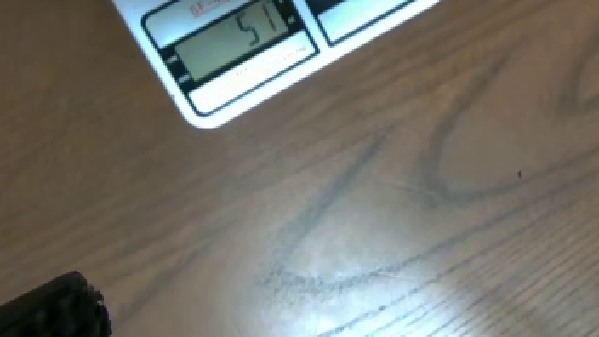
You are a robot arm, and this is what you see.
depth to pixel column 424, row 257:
0.308 m.
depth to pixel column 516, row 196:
0.308 m.
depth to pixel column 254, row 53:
0.273 m.
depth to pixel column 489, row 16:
0.296 m.
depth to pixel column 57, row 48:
0.282 m.
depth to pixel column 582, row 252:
0.315 m.
